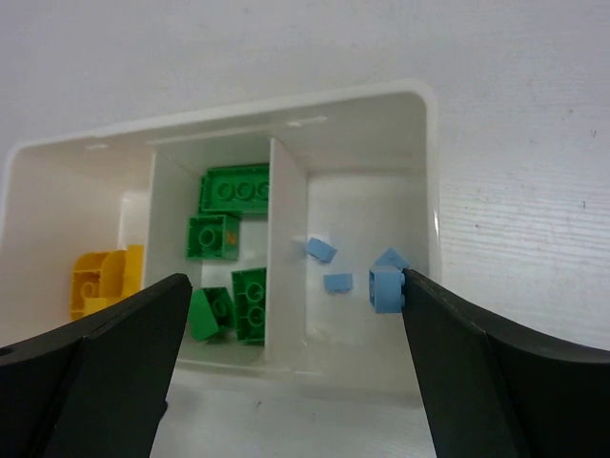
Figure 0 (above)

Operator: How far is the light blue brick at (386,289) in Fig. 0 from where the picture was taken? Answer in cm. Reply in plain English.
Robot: 13.8 centimetres, roughly.
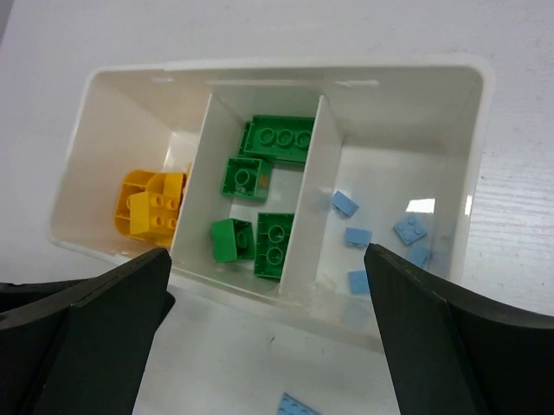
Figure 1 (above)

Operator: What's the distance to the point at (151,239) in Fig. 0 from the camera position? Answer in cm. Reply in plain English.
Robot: The depth is 24.4 centimetres.
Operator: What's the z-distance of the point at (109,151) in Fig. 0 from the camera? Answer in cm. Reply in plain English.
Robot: The camera is 25.9 centimetres from the point at (109,151) in Fig. 0.
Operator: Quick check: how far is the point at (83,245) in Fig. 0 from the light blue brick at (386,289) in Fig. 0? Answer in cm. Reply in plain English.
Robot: 26.7 centimetres
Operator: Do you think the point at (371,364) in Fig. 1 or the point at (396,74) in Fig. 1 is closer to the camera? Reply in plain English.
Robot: That's the point at (396,74) in Fig. 1.
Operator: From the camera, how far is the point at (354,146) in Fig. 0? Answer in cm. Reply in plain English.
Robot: The camera is 21.4 centimetres from the point at (354,146) in Fig. 0.
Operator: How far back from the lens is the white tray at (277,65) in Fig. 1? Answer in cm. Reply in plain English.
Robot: Looks like 19.7 centimetres.
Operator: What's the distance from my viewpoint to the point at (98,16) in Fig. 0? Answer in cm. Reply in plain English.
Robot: Somewhere near 39.6 centimetres.
